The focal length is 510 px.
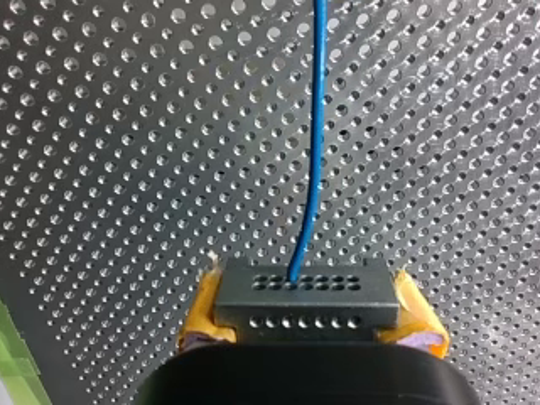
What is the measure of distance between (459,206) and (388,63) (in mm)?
140

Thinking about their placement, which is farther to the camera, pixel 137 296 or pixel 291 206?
pixel 137 296

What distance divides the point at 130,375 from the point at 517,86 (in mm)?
449

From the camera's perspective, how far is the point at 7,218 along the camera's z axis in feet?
1.406

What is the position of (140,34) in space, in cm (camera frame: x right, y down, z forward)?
(-8.6, -11.2, 34.9)

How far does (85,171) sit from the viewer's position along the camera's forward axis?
0.408 metres

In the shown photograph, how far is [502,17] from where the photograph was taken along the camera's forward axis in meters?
0.337

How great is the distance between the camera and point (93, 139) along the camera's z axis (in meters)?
0.389

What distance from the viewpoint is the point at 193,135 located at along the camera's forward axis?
0.386m

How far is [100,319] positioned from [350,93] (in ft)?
1.030

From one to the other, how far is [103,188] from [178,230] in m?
0.067

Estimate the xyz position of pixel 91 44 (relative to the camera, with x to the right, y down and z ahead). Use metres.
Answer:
(-0.119, -0.105, 0.352)

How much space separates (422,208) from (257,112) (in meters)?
0.160

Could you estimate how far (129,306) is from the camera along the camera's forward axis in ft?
1.572

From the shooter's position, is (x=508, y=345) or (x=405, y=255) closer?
(x=405, y=255)

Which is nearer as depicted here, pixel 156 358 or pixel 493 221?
pixel 493 221

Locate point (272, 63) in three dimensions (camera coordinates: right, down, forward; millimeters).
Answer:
(2, -97, 356)

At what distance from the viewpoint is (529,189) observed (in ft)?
1.333

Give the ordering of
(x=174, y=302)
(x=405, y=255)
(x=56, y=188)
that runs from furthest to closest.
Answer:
(x=174, y=302)
(x=405, y=255)
(x=56, y=188)

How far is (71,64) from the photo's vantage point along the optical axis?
36.3cm

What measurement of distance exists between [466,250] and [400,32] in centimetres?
20.3

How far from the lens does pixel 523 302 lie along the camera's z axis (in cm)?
47.2

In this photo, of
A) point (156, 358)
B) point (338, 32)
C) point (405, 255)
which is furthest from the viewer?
point (156, 358)
